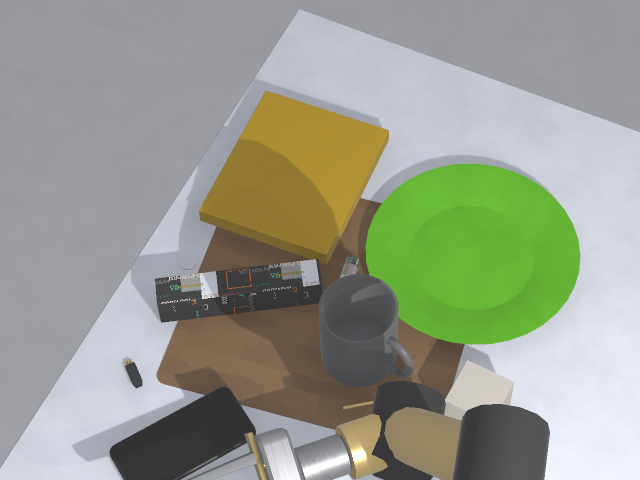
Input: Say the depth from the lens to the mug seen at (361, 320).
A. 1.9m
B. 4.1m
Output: A. 1.9m
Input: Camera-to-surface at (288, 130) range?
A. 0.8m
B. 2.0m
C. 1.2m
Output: B. 2.0m
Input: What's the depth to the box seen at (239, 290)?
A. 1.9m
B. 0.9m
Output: A. 1.9m
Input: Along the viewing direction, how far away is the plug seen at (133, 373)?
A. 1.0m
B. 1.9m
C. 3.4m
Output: B. 1.9m
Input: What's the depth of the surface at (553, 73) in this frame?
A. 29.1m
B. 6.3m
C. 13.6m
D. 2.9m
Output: D. 2.9m
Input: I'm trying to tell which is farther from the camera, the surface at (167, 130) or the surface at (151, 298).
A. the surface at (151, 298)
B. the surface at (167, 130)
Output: B. the surface at (167, 130)
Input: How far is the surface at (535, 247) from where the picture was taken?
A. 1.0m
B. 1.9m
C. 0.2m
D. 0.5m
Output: B. 1.9m
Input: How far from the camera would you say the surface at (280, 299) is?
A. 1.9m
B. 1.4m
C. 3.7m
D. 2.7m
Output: A. 1.9m
